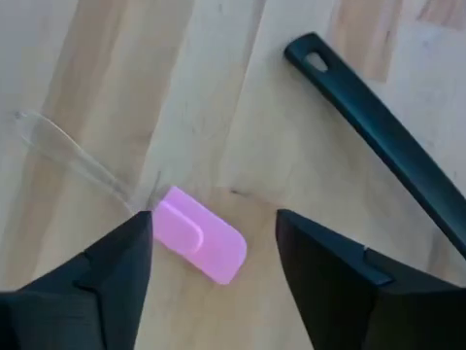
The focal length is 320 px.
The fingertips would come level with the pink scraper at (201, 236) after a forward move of 6.3 centimeters.
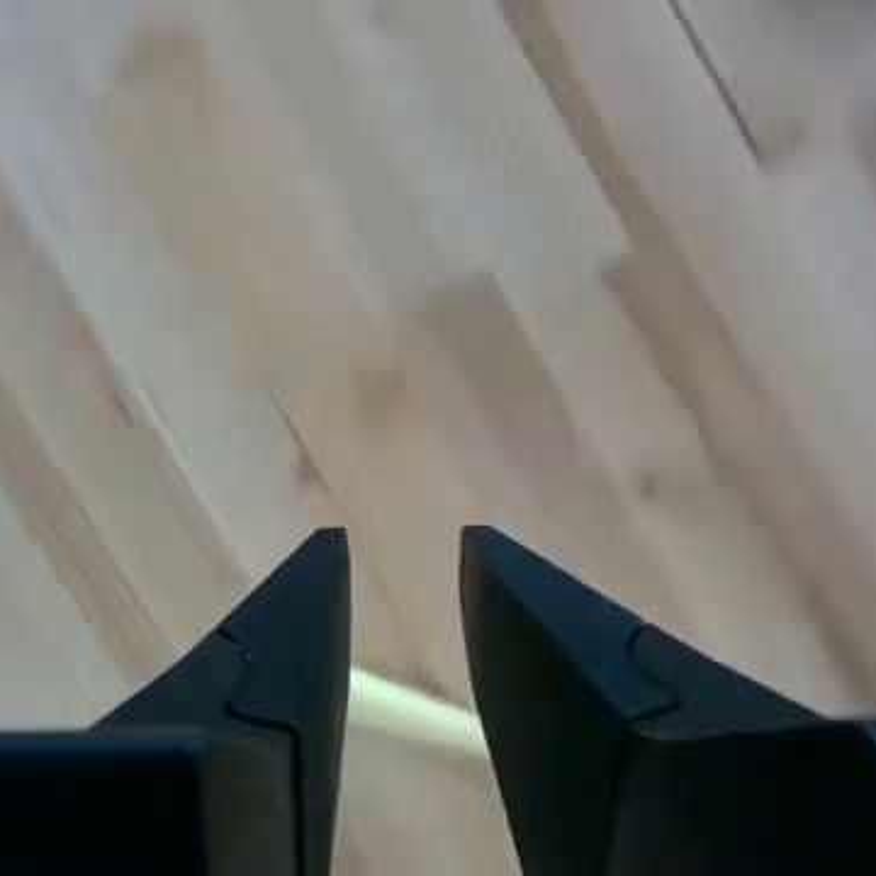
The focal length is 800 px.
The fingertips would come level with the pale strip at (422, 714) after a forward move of 14.4 centimeters.
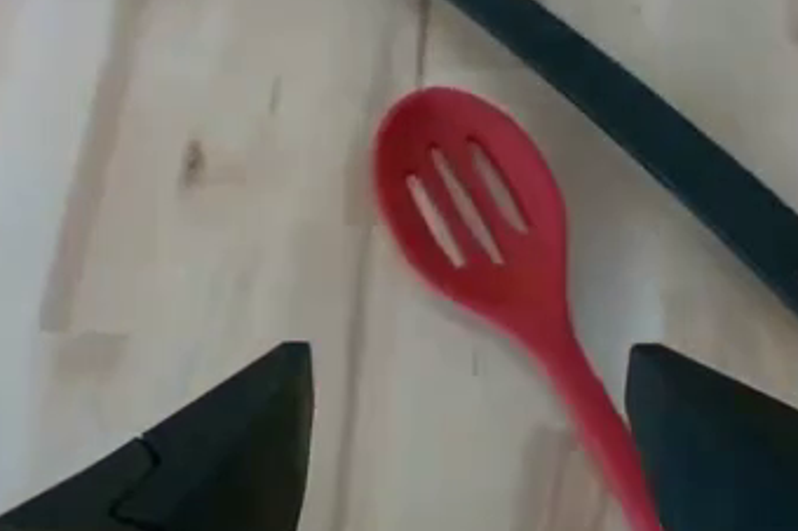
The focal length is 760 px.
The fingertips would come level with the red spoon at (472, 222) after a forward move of 15.3 centimeters.
